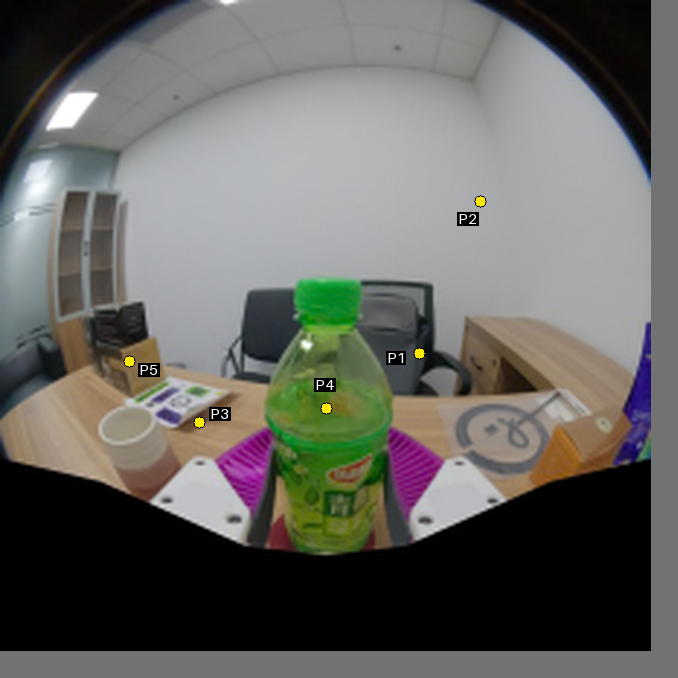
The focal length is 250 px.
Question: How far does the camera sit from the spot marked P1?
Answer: 94.3 cm

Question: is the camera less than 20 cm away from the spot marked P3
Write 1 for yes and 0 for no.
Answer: 0

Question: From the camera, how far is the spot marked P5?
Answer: 34.6 cm

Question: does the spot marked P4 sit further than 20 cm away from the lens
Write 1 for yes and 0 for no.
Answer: 0

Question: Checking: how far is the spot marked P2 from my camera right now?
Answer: 115.0 cm

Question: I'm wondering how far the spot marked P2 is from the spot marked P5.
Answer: 168.2 cm

